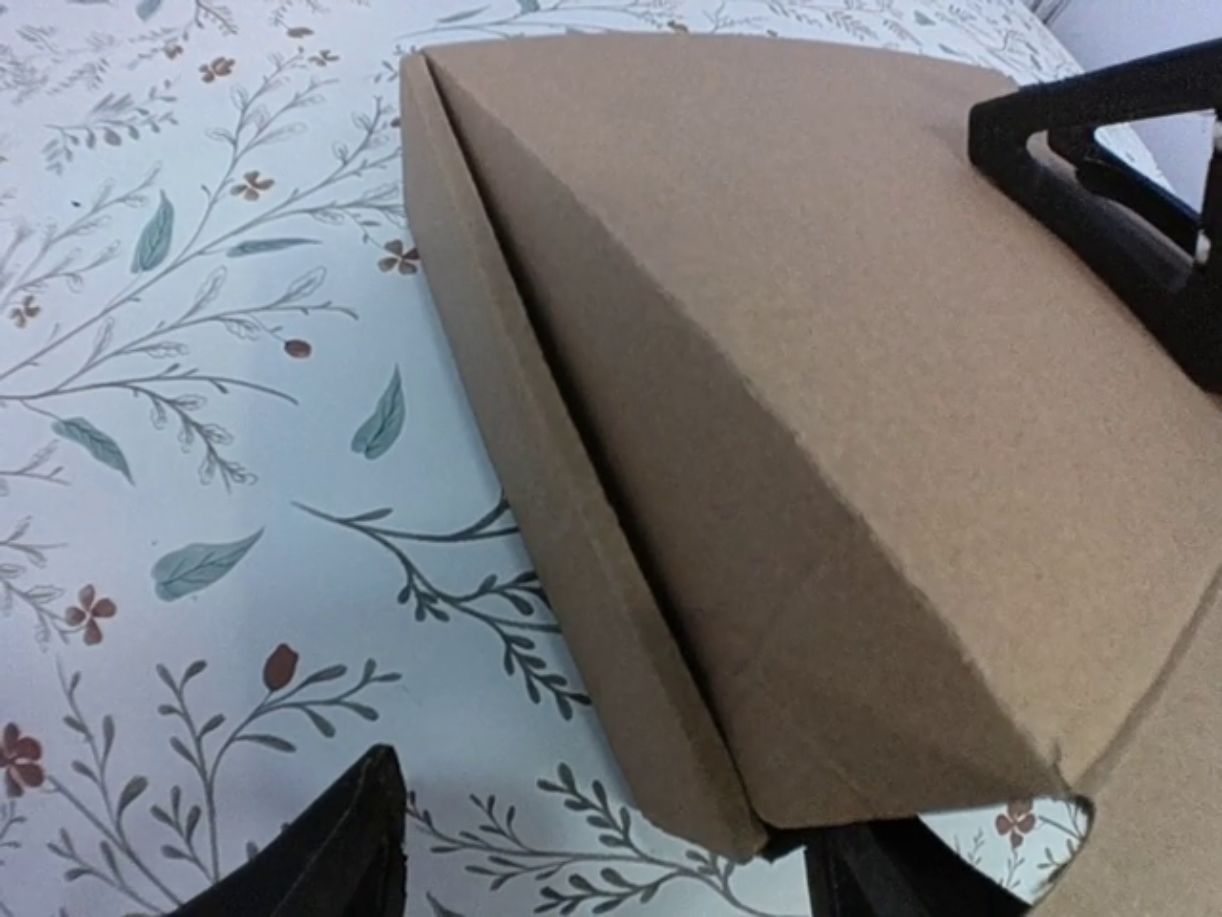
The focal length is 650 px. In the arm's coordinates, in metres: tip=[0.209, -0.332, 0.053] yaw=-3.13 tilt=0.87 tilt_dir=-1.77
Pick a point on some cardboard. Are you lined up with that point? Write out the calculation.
Cardboard: at (863, 488)
Spot straight below the gripper: (552, 763)
Error right in the picture ≈ 0.013 m
Error up in the picture ≈ 0.033 m
Picture right, in the arm's axes = (cos(yaw), sin(yaw)) = (cos(-3.13), sin(-3.13)) = (-1.000, -0.012)
Picture up, in the arm's axes = (-sin(yaw), cos(yaw)) = (0.012, -1.000)
Move = error right × picture right + error up × picture up = 0.013 × (-1.000, -0.012) + 0.033 × (0.012, -1.000) = (-0.013, -0.033) m
Goal = tip + move = (0.209, -0.332) + (-0.013, -0.033) = (0.196, -0.365) m
Distance to move = √((-0.013)² + (-0.033)²) = 0.035 m
Lined up (within 0.02 m)? 0.035 ≥ 0.02, so no
